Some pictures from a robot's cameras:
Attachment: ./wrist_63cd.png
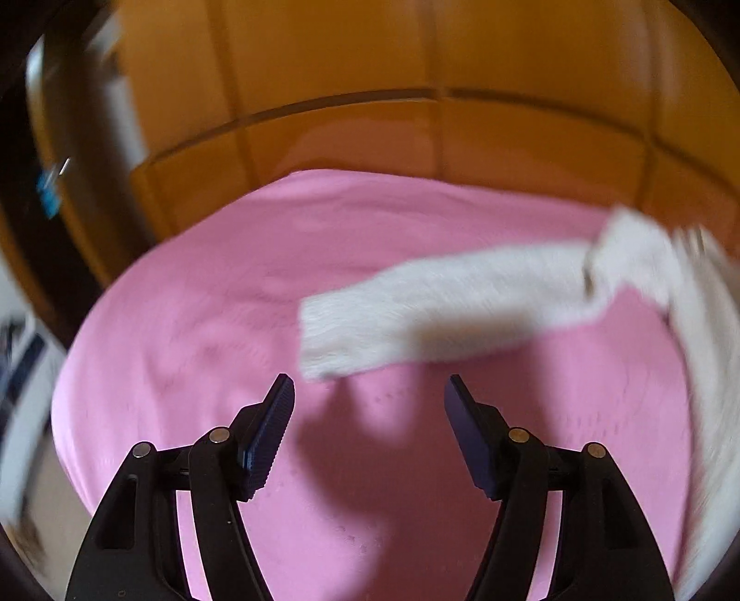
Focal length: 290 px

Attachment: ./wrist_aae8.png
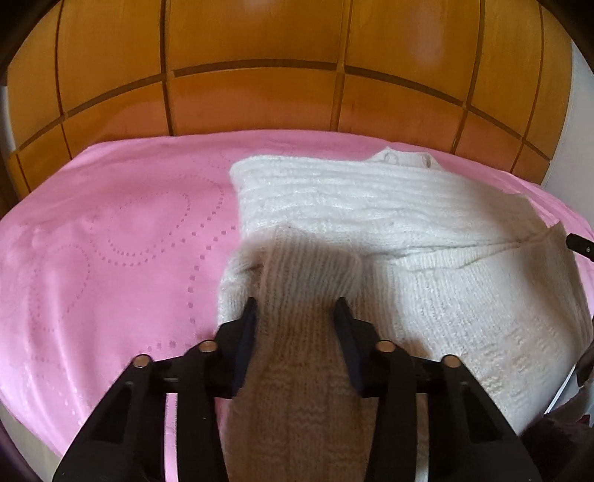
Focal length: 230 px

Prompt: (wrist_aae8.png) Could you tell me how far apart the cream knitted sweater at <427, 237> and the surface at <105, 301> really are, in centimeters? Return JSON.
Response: {"estimate_cm": 24.4}

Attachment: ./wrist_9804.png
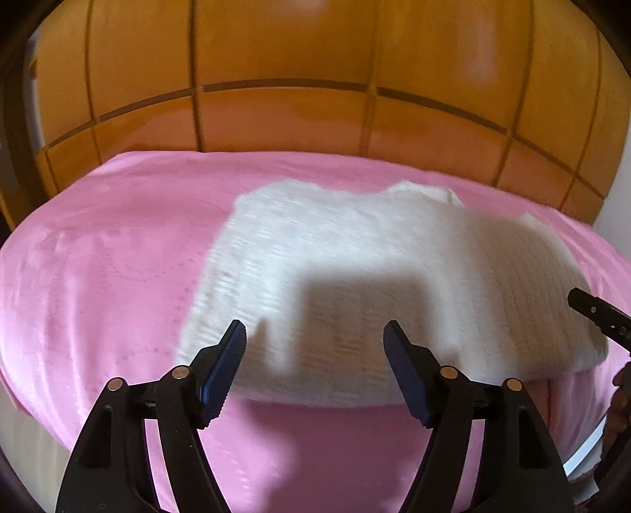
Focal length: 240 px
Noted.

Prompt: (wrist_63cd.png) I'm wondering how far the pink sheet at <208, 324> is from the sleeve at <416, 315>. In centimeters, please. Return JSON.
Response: {"estimate_cm": 15.6}

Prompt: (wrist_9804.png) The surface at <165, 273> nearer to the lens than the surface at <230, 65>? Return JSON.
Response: {"estimate": true}

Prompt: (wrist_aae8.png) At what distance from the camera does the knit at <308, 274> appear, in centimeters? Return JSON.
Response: {"estimate_cm": 12.5}

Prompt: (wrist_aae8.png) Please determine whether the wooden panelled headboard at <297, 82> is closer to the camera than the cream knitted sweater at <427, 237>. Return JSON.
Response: {"estimate": false}

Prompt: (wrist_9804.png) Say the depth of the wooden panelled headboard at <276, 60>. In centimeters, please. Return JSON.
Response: {"estimate_cm": 35.4}

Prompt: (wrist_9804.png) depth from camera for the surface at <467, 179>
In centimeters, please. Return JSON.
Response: {"estimate_cm": 51.2}

